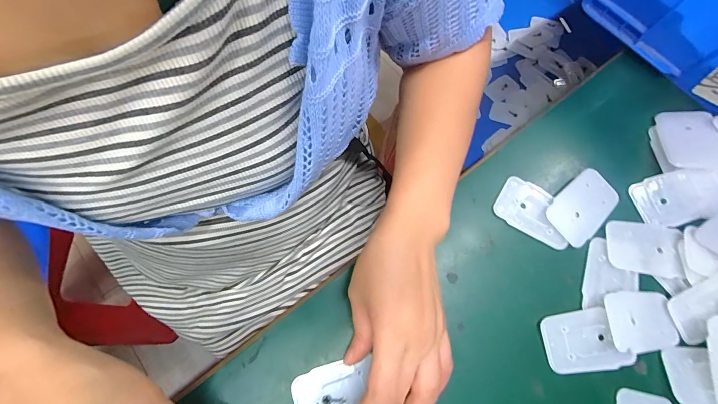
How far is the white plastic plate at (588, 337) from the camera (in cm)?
26.2
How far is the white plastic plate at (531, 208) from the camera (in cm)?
29.7
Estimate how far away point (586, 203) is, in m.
0.293
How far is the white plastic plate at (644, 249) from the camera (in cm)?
28.6
